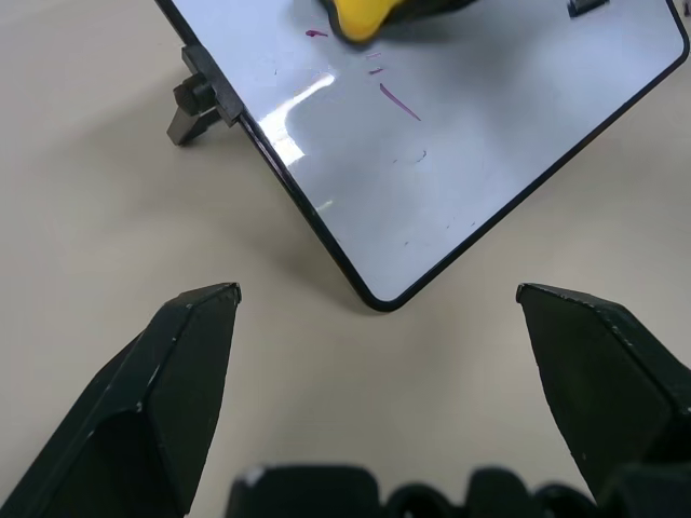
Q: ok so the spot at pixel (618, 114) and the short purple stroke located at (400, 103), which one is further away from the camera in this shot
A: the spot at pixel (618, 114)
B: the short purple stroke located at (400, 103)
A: A
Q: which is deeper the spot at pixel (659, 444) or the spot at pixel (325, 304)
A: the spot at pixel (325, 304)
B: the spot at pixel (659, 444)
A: A
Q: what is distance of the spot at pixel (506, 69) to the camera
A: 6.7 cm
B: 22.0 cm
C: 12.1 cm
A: B
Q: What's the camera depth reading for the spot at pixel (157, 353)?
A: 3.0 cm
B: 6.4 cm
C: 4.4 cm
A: B
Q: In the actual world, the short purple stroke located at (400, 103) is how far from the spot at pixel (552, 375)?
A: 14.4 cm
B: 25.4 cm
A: A
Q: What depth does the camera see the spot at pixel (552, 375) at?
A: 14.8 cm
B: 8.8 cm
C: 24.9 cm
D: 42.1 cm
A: B
